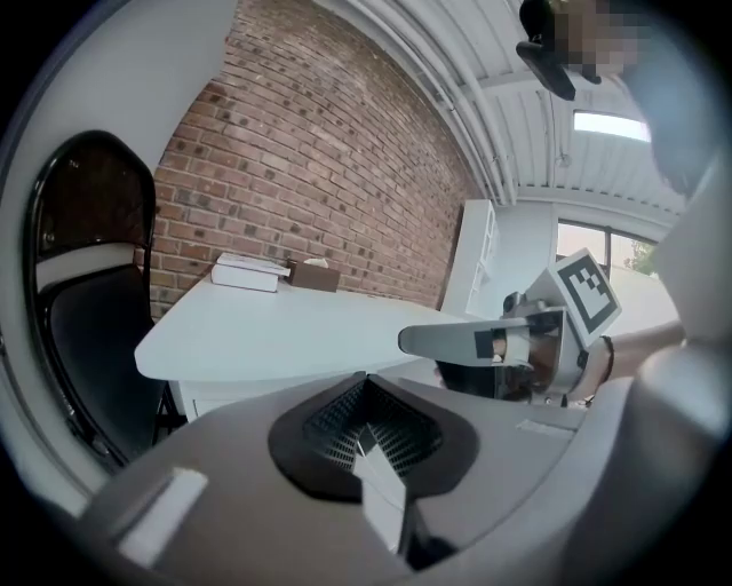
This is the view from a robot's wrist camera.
Prompt: Distance from camera to the brown tissue box at [311, 275] minus distance to the spot at [399, 419]: what is it? (in millimetres)
Response: about 582 millimetres

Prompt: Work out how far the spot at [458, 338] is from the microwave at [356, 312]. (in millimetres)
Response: There isn't a microwave in this view.

Prompt: distance from camera to the spot at [429, 189]? (in millimetres)
Response: about 1251 millimetres

Prompt: Which one's nearer, the red brick wall at [342, 172] or the spot at [434, 187]?
Response: the red brick wall at [342, 172]

Prompt: what's the real distance the spot at [379, 288] to the spot at [275, 169]
(in millimetres)
Response: about 857 millimetres

